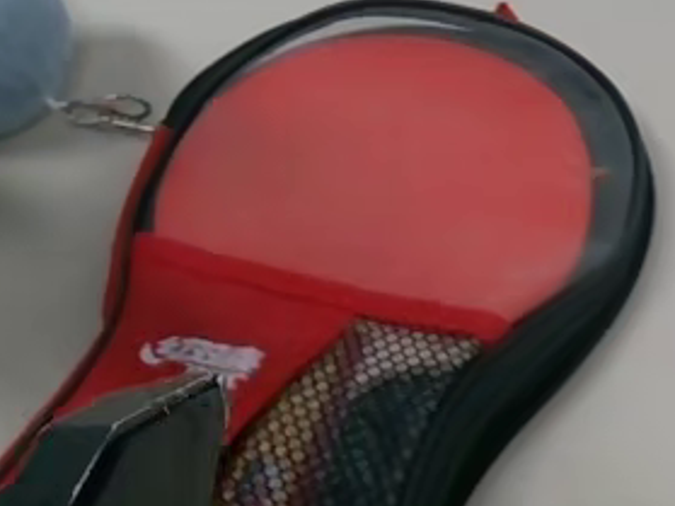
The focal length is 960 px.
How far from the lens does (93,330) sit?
305 mm

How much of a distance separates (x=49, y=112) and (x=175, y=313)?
0.12 meters

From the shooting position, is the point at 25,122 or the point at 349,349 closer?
the point at 349,349

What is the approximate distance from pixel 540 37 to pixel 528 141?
58 mm

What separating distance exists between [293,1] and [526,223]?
0.16 metres

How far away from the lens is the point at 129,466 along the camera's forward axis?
0.08m

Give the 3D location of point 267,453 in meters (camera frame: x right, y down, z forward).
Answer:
(-0.018, 0.054, 0.257)

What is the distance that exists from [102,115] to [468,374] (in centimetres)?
18.1

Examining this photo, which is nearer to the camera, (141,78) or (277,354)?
(277,354)

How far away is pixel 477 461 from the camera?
25.8cm

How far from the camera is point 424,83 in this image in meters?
0.37

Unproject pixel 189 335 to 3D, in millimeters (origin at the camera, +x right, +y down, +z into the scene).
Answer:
(-43, 25, 289)

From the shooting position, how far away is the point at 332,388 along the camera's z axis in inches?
10.62

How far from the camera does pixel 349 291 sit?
0.30 metres

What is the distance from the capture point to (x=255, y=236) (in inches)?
12.51

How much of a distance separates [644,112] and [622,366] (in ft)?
0.39

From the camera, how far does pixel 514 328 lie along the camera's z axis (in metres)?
0.29

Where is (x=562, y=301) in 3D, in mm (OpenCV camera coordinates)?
(71, 15, 293)

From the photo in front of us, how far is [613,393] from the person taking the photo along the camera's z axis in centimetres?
27.5

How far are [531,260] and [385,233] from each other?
4.9cm
